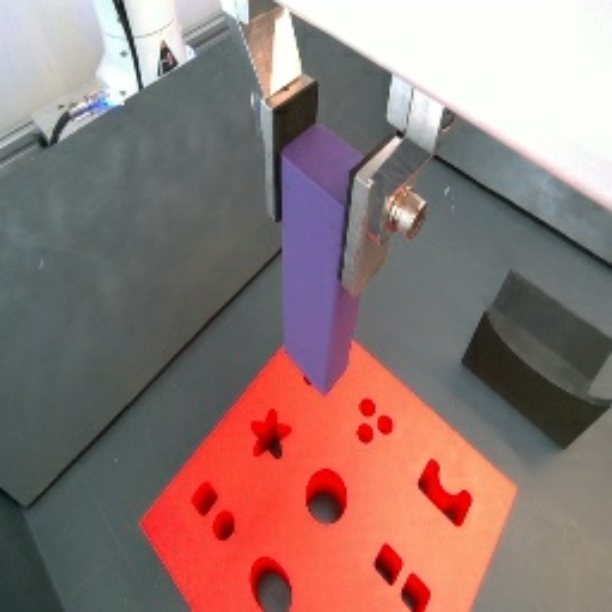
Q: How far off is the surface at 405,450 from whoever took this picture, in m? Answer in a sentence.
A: The distance from the camera to the surface at 405,450 is 0.338 m.
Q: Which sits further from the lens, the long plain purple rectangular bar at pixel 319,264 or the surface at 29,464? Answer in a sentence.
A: Of the surface at 29,464 and the long plain purple rectangular bar at pixel 319,264, the one sitting further away is the surface at 29,464.
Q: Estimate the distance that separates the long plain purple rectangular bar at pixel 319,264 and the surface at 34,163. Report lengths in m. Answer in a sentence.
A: The distance from the long plain purple rectangular bar at pixel 319,264 to the surface at 34,163 is 0.348 m.
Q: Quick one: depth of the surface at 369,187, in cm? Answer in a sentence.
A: The surface at 369,187 has a depth from the camera of 10.9 cm.
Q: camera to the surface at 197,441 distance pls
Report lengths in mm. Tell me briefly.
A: The surface at 197,441 sits 398 mm from the camera.
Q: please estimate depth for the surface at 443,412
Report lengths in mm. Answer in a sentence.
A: The distance between the lens and the surface at 443,412 is 408 mm.
